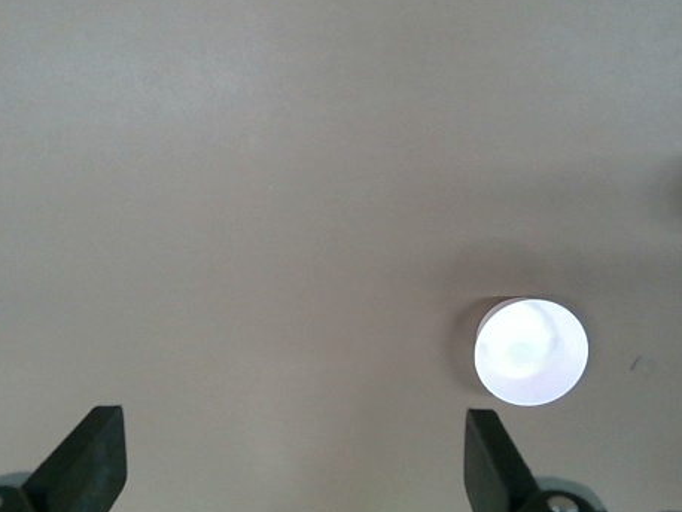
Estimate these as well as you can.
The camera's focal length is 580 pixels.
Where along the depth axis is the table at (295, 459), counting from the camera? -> Approximately 27.4 inches
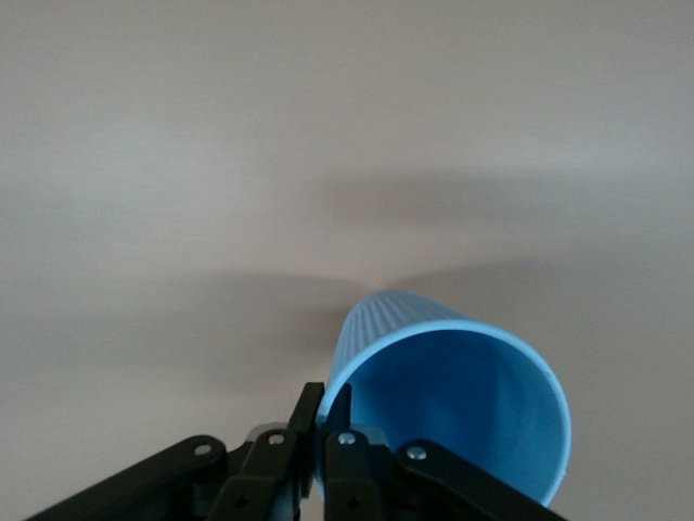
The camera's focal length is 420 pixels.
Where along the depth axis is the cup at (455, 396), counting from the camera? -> Approximately 8.3 inches
